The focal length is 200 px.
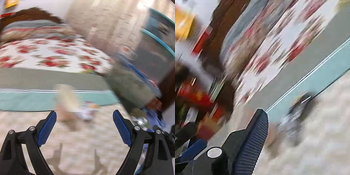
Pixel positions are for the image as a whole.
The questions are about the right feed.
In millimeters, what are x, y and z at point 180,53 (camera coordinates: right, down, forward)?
(-1109, -408, 2500)

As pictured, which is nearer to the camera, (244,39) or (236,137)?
(236,137)

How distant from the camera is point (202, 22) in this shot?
2.39 metres

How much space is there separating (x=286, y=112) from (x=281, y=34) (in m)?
0.85

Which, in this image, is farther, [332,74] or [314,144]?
[332,74]

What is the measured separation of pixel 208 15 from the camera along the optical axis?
2.37 metres

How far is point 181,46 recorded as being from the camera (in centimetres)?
247.2

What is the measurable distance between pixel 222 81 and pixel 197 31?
2.454 feet

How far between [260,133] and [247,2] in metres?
2.42

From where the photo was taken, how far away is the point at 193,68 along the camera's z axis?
257.8 cm

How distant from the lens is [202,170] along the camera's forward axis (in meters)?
0.07

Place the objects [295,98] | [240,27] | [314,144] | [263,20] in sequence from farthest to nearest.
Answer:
1. [240,27]
2. [263,20]
3. [295,98]
4. [314,144]

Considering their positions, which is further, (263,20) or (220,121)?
(220,121)

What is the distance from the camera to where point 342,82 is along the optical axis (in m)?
0.30

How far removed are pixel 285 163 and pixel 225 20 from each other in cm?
230.1

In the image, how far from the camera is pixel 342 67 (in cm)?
32.0

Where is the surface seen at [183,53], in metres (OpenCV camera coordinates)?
(-1.064, -0.404, 2.502)

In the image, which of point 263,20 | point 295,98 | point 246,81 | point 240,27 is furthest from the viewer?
point 240,27

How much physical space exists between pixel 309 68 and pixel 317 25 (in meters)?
0.36

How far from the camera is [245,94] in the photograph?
43.11 inches

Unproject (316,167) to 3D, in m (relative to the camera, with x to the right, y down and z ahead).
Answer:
(0.065, 0.106, 0.246)
